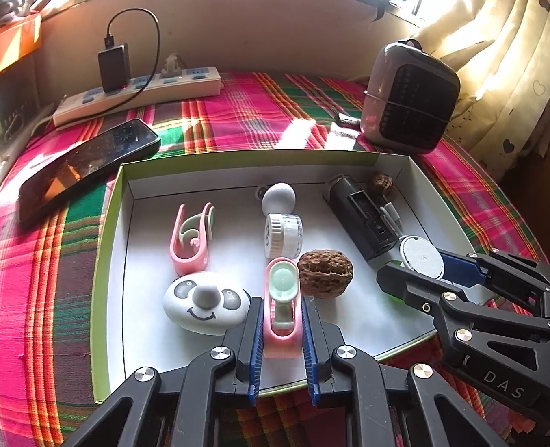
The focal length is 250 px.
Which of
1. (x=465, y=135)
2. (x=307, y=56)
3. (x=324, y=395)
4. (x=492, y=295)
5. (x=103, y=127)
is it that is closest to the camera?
(x=324, y=395)

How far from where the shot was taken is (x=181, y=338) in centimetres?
11.6

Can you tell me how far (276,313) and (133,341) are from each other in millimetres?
81

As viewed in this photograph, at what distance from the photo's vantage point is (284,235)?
0.14m

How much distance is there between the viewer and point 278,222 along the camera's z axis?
0.14m

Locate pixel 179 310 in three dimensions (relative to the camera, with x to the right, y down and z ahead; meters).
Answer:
(-0.045, 0.040, 0.106)

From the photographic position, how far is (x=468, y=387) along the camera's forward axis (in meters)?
0.11

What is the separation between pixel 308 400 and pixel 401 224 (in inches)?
5.64

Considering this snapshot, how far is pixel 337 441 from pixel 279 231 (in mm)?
122

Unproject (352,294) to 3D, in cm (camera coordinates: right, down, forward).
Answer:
(4.9, 4.4, 14.8)

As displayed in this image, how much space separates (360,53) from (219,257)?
0.53 metres

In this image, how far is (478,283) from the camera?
11.6cm

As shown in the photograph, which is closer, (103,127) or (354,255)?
(354,255)

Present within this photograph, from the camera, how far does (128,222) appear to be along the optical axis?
15.3cm

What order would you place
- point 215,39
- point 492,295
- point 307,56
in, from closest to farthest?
point 492,295, point 215,39, point 307,56

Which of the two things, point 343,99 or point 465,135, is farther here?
point 465,135

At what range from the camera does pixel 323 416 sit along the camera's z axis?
0.10m

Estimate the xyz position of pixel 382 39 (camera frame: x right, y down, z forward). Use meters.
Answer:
(0.228, -0.409, 0.401)

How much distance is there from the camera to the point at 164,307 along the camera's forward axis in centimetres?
10.9

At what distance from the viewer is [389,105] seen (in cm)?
23.2

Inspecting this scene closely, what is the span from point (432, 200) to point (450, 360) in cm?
15.0

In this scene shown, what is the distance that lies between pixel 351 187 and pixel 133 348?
0.582 ft

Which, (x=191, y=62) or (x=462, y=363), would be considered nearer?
(x=462, y=363)
